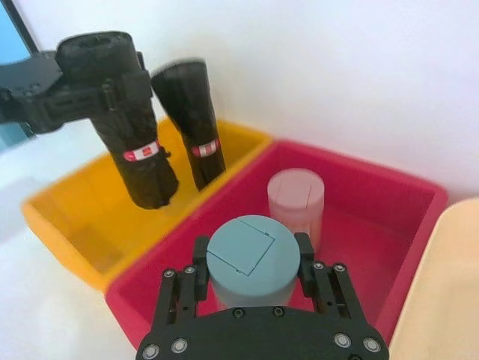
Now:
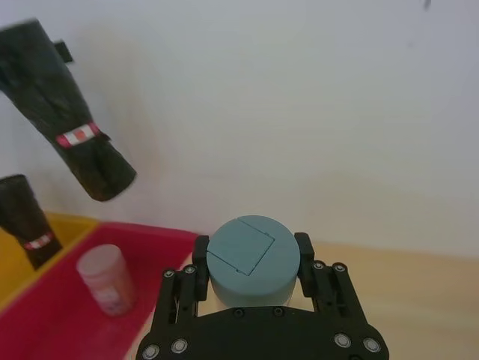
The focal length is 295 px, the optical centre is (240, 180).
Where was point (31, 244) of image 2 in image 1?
[200, 150]
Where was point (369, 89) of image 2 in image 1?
out of view
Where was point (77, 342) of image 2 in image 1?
hidden
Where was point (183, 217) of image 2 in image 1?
[412, 152]
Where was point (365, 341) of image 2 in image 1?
on the gripper
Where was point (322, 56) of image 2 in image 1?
out of view
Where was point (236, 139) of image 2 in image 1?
out of view
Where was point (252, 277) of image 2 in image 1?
moved
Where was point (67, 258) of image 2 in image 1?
[243, 176]
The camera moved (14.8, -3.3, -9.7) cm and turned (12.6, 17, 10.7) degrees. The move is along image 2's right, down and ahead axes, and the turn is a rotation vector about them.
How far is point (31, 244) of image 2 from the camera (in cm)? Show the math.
Match in image 1: (200, 150)
Lens distortion: small
Corrected for the turn = (200, 150) rotated by (-12.6, -17, -10.7) degrees = (105, 233)
Disparity in x = 105 - 31 = 74 px
Pixels from centre = 105 - 240 = -135 px
Depth = (focal length * move right - pixels from centre * move ahead) / disparity = (295 * 14.8 - (-135) * (-9.7)) / 74 = (4366 - 1309.5) / 74 = 3056.5 / 74 = 41.3 cm
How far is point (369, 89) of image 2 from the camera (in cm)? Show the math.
Match in image 1: out of view, so can't triangulate
Depth by eye ≈ 25.0 cm
